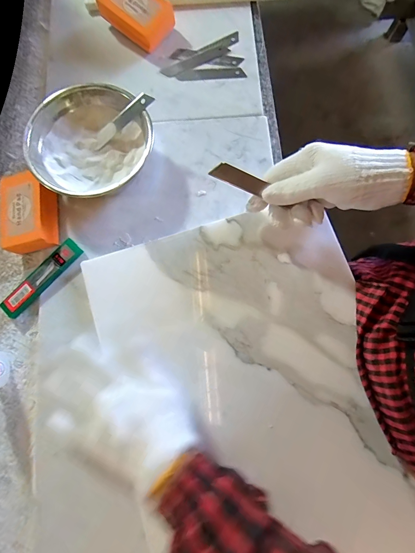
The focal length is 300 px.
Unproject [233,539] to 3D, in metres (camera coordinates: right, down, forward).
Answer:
(0.019, 0.188, 0.215)

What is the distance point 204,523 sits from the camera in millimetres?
219

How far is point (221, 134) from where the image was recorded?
0.412 meters

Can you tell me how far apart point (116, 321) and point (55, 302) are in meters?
0.086

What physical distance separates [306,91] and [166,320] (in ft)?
4.908

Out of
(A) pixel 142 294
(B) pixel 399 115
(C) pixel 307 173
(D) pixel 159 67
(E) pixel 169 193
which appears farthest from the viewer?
(B) pixel 399 115

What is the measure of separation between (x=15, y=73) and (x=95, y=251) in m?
0.319

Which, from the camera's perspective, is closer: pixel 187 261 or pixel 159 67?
pixel 187 261

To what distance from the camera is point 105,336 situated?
12.97 inches

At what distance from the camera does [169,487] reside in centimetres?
24.3

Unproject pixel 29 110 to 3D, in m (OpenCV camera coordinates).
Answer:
(-0.256, -0.239, 0.433)

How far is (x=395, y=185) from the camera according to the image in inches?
10.88

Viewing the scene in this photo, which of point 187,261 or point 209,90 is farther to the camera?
point 209,90

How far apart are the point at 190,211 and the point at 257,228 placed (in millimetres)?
88

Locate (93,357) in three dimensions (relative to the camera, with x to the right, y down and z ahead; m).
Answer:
(-0.122, 0.086, 0.321)

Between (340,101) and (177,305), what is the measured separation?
1.474 meters

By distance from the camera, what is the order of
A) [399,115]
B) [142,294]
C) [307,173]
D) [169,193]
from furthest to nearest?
[399,115]
[169,193]
[142,294]
[307,173]

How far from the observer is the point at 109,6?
419 mm

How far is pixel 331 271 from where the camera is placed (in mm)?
355

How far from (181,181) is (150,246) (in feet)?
0.328

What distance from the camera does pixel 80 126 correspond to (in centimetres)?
38.5

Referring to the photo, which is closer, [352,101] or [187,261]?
[187,261]

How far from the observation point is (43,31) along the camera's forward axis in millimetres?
464
